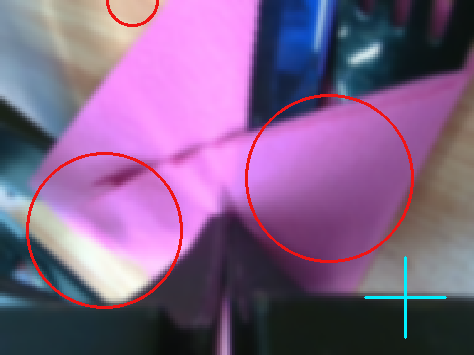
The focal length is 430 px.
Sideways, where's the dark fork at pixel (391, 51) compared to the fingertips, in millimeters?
Right 30 millimeters.
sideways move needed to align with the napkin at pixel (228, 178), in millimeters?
Right 1 millimeter.
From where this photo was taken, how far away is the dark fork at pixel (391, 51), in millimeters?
75 millimeters.
